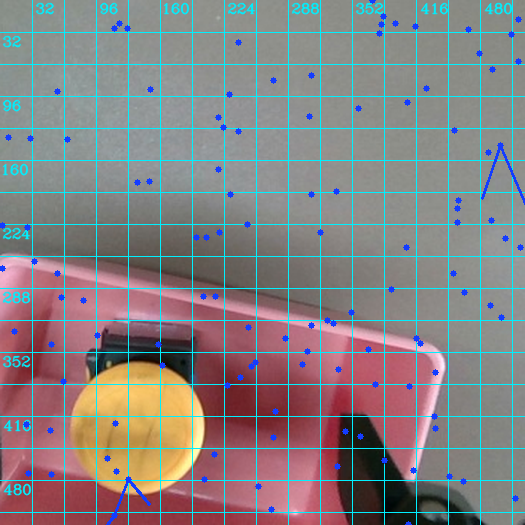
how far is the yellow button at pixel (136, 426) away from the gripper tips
Close to 1.1 centimeters.
